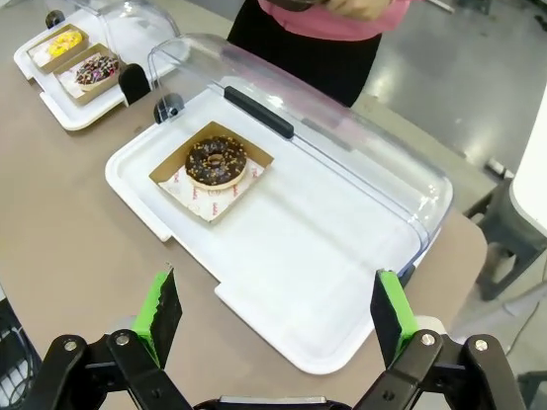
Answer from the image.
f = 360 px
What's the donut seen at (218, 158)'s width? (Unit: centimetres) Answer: 9.2 cm.
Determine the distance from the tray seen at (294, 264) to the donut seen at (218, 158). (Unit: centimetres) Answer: 19.4 cm.
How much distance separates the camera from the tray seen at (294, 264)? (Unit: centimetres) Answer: 46.8 cm.
